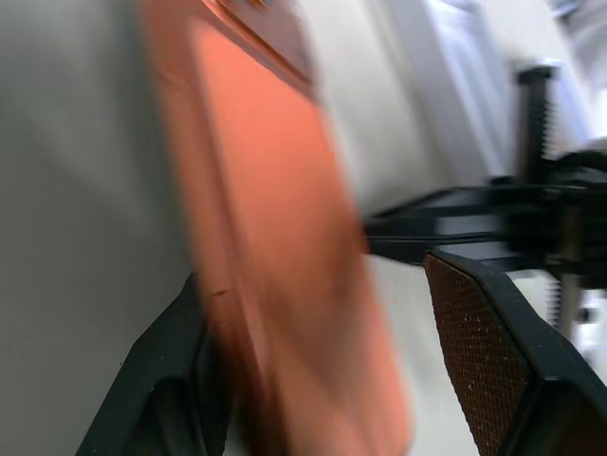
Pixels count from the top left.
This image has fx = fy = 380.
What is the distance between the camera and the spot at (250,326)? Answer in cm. ~6.9 cm
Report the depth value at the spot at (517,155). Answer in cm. ~15.0 cm
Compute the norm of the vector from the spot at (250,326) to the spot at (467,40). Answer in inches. ~11.6 in
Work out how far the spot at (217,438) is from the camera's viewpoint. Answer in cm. ~6.5 cm
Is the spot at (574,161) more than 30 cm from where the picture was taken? no
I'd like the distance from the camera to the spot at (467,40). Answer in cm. ~27.9 cm
